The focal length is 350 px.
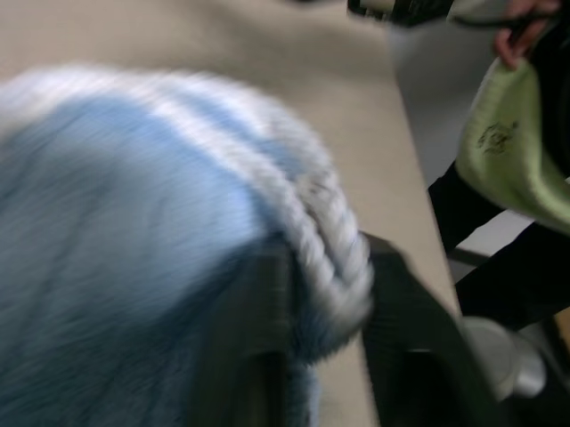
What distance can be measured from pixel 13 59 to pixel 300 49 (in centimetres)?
18.8

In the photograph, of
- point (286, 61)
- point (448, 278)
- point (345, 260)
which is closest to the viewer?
point (345, 260)

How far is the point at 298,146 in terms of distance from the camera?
9.2 cm

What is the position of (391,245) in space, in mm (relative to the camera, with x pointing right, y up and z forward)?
(23, -7, 75)

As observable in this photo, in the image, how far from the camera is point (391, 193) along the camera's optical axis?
0.210 m

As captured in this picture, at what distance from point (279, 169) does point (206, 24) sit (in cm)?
21.6

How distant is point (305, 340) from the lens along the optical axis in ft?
0.240

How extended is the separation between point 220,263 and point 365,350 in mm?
38

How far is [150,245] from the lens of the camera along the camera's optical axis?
8.2 cm

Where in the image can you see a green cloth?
(512, 141)

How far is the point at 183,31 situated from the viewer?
23.9cm

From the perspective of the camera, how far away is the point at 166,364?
0.247 ft

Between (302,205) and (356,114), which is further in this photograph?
(356,114)

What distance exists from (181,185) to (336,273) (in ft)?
0.146

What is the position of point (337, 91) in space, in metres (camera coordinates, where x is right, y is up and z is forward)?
(0.039, 0.091, 0.258)

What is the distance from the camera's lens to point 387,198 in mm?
206

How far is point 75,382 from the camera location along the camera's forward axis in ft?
0.234

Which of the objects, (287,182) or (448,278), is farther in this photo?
(448,278)
